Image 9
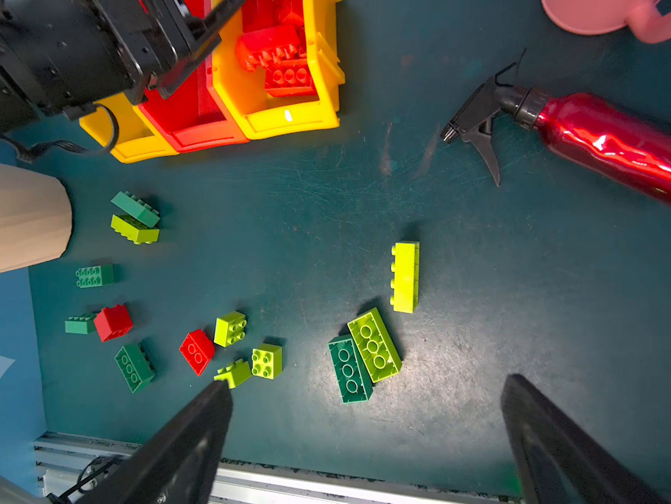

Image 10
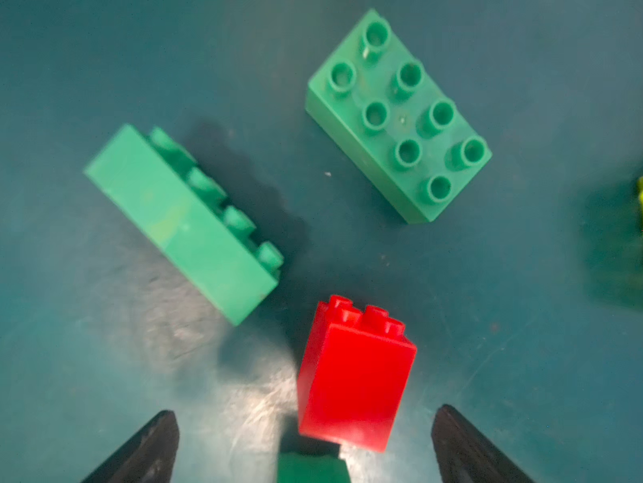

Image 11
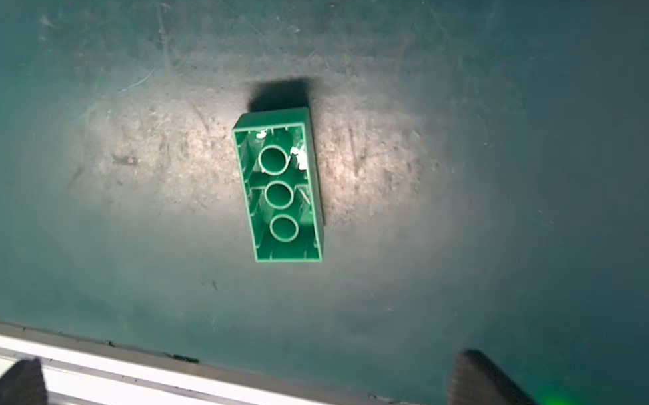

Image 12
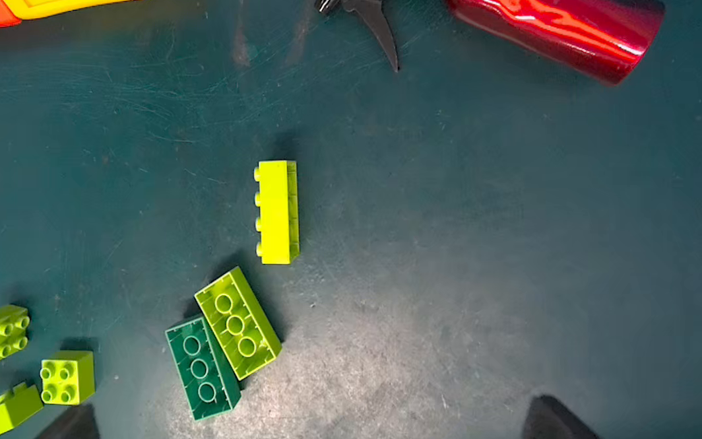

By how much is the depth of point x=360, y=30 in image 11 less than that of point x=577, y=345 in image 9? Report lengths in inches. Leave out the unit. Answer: 2.3
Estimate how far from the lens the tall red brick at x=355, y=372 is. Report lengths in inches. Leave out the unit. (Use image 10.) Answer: 3.6
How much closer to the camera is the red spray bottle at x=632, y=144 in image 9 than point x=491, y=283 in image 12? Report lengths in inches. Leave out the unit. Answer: 5.2
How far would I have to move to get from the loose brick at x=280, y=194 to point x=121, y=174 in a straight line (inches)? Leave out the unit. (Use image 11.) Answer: 3.6
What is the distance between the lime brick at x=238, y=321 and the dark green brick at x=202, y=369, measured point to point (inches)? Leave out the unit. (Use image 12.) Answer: 1.7
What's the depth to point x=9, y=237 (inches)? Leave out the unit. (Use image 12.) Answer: 13.3
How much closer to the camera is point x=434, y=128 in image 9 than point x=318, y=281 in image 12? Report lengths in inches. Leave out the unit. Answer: 1.8
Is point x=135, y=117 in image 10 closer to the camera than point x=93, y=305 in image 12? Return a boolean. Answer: true
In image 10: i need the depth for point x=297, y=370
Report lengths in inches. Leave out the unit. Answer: 4.6
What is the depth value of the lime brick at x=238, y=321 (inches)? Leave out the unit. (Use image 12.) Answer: 12.4
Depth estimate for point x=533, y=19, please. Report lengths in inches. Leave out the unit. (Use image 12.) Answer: 10.3
